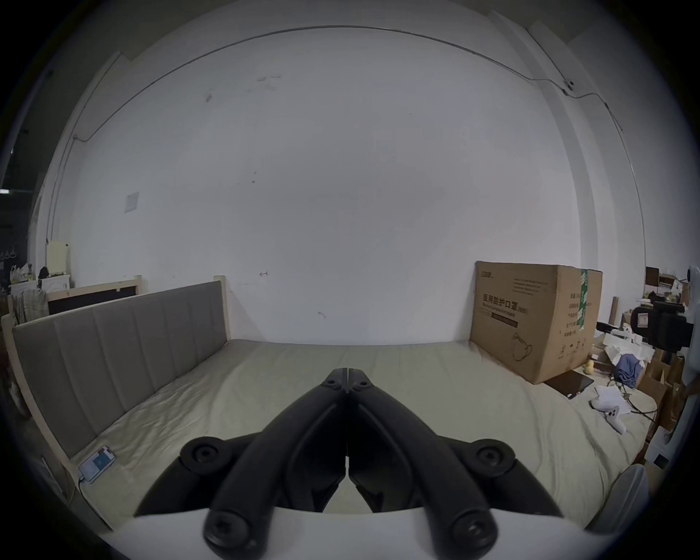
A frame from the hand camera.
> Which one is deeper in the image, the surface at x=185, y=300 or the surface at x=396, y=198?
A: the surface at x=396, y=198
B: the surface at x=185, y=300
A: the surface at x=396, y=198
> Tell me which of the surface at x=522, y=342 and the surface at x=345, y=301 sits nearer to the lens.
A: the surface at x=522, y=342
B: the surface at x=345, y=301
A: the surface at x=522, y=342
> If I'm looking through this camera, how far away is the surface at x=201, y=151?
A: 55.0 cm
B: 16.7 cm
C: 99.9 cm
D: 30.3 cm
C: 99.9 cm
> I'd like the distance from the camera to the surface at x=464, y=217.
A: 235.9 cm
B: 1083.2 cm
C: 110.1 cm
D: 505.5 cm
C: 110.1 cm
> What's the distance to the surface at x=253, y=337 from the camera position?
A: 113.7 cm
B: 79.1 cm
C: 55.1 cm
A: 113.7 cm
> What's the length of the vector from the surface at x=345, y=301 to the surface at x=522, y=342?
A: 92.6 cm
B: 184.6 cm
A: 92.6 cm
